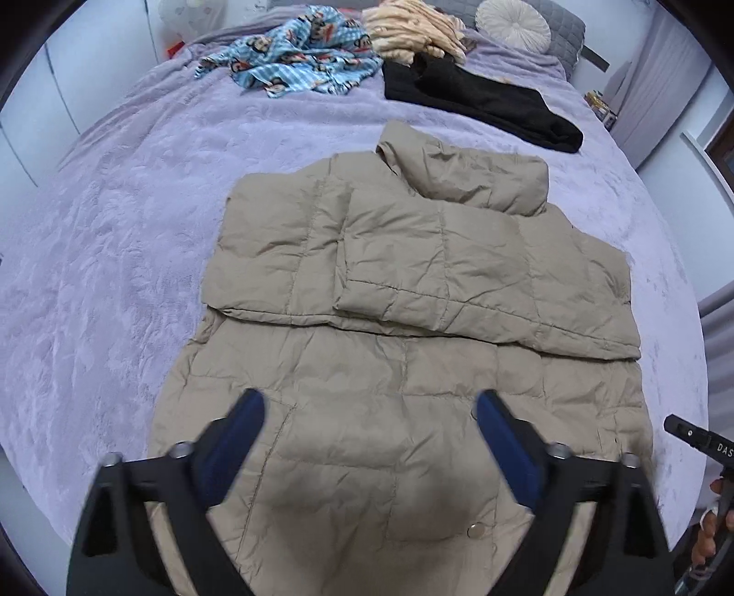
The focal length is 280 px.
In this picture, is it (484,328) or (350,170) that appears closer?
(484,328)

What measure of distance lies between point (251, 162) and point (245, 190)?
10.5 centimetres

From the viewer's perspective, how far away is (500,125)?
452 mm

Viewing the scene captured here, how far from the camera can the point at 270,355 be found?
224 millimetres

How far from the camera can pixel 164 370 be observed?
0.223 meters

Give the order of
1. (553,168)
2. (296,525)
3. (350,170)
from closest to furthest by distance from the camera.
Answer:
1. (296,525)
2. (350,170)
3. (553,168)

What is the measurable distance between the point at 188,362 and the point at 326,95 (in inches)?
19.48

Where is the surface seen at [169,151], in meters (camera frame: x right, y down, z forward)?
(-0.346, -0.282, 0.340)

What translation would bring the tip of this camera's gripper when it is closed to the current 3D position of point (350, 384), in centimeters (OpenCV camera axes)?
(-1.5, 2.1, 9.1)

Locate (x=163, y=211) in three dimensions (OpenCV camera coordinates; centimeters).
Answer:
(-27.6, -13.8, 28.9)

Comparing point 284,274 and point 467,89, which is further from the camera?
point 467,89

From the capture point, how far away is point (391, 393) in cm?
22.0

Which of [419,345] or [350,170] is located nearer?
[419,345]

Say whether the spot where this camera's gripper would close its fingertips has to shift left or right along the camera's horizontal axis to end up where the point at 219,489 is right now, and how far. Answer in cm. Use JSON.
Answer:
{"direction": "left", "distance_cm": 4.6}

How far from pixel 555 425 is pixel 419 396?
139 millimetres

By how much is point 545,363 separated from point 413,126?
414mm

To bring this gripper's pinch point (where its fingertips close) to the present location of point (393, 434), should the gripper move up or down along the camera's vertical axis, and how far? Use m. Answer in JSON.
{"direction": "down", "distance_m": 0.054}

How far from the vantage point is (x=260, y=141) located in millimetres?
351

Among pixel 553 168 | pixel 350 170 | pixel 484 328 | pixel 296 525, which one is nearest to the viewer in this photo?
pixel 296 525

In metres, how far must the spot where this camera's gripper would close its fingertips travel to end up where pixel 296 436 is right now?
0.100

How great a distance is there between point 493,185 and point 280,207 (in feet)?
0.832

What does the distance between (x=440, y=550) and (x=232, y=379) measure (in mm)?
217

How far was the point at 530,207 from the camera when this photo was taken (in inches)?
12.08

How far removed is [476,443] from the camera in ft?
0.653

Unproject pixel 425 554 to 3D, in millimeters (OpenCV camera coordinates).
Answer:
(42, 182, 155)

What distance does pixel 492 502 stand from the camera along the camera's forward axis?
0.581ft

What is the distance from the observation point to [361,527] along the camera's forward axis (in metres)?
0.166
